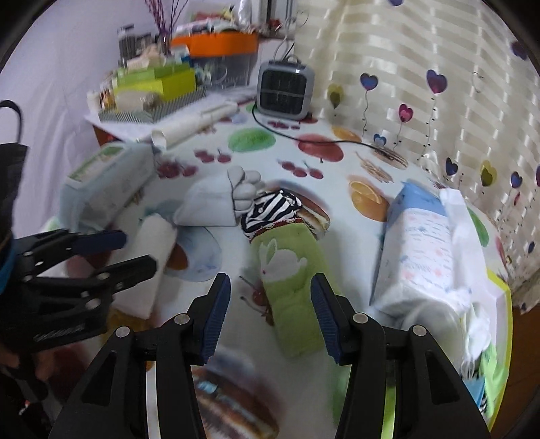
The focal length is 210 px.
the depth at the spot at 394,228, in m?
The spot at 394,228 sits about 0.186m away.

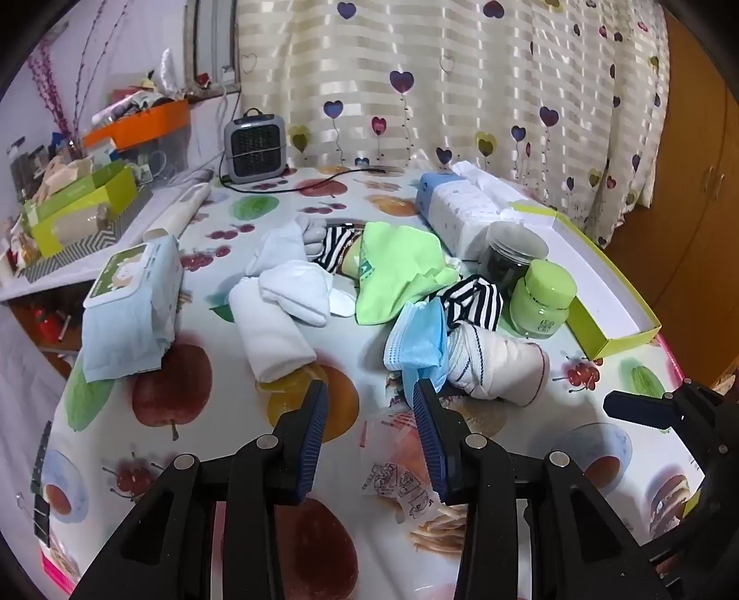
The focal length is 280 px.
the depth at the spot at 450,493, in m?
The spot at 450,493 sits about 0.065m away.

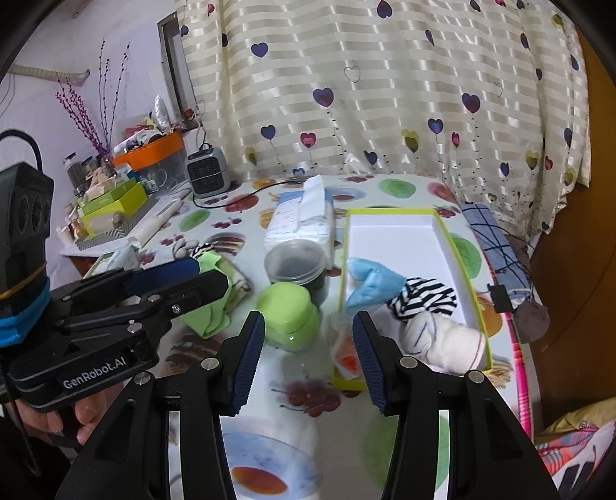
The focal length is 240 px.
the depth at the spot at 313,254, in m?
The spot at 313,254 sits about 0.265m away.

